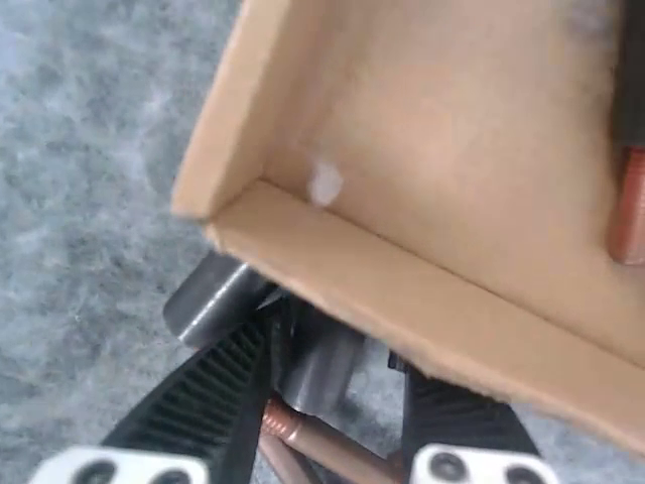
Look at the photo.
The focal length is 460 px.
The spot at (26, 249) lies at roughly 129 mm from the camera.
The scene depth at the spot at (150, 319) is 134 mm.
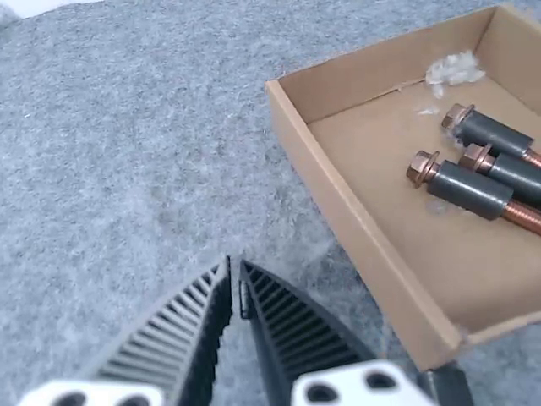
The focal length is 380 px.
The spot at (139, 156) lies at roughly 230 mm from the camera.
The scene depth at the spot at (386, 286) is 143 mm.
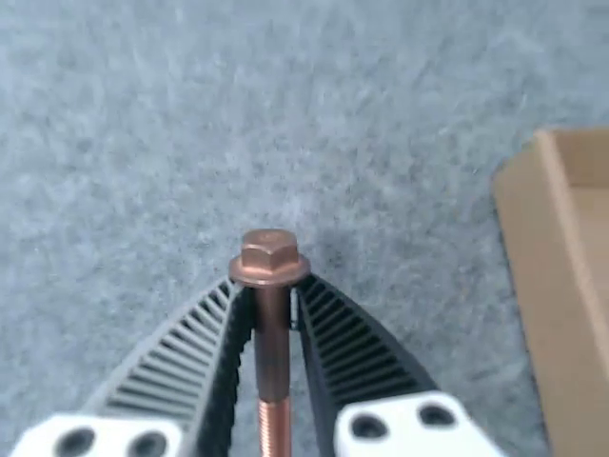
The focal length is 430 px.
The spot at (425, 179) lies at roughly 190 mm from the camera.
The scene depth at the spot at (420, 299) is 171 mm.
